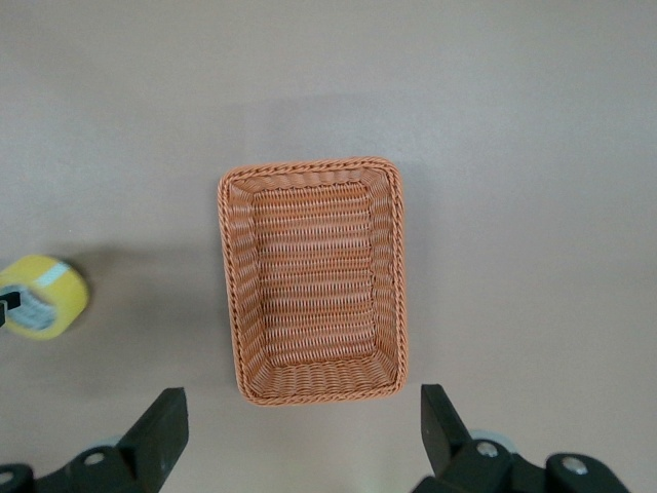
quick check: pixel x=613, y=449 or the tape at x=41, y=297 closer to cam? The tape at x=41, y=297.
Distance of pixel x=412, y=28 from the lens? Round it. Approximately 21in.
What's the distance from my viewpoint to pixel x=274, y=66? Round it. Approximately 22in.
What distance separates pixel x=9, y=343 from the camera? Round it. Approximately 24in.
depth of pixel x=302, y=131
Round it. Approximately 22in.
